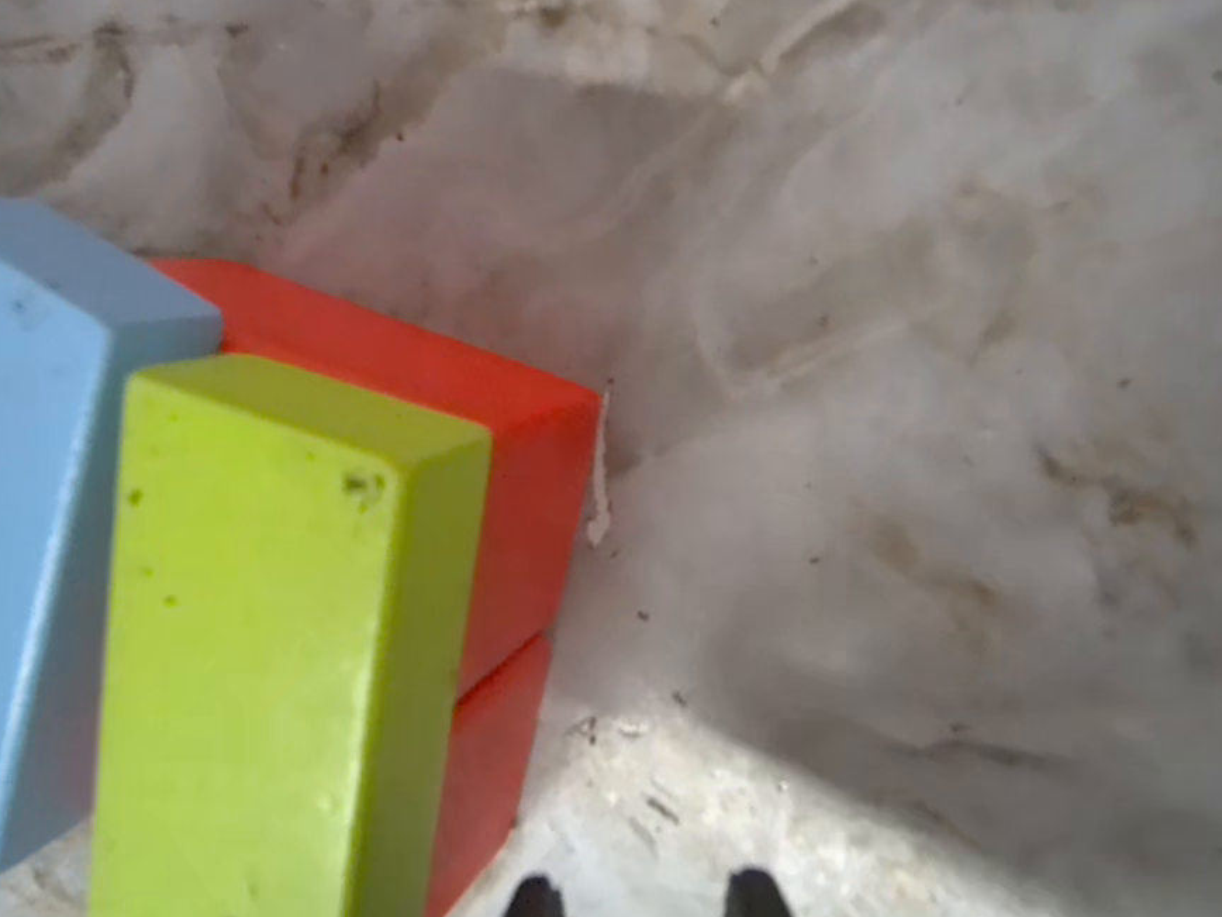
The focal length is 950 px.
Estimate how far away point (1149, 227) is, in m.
0.093
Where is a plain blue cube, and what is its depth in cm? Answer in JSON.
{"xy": [23, 317], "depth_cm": 8.6}
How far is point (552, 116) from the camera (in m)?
0.113
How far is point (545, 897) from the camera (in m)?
0.088
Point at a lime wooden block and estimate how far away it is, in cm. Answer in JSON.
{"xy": [304, 493], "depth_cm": 7.7}
